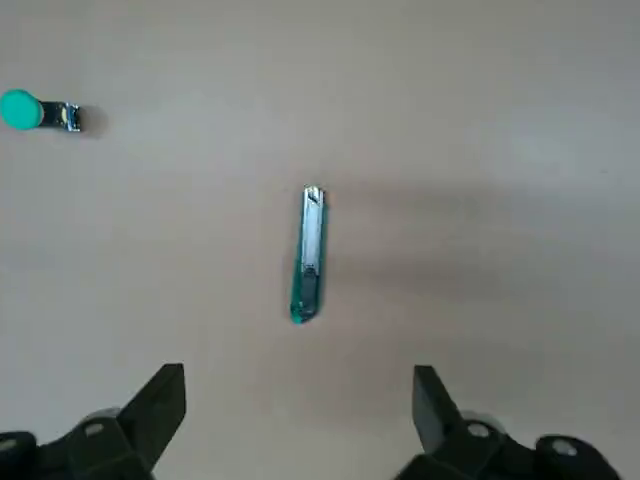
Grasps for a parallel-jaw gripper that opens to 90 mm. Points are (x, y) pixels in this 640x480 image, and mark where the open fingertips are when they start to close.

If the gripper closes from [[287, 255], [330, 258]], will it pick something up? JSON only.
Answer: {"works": true}

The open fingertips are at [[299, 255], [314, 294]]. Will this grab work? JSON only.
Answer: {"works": false, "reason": "too_narrow"}

